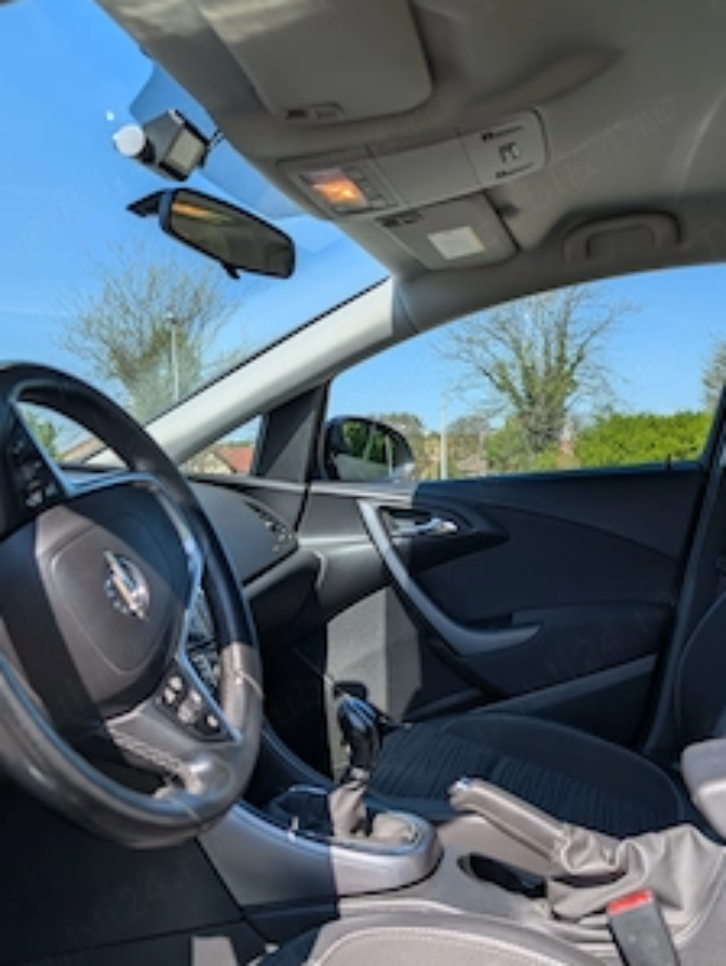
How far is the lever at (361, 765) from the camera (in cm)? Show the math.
Edge pixels: (361, 696), (361, 838)
Real size: about 15.9 cm
Size in pixels = 838 - 696 = 142 px
Focal length: about 900 px
Depth = focal length * real size / size in pixels = 900 * 15.9 / 142 = 100.8 cm
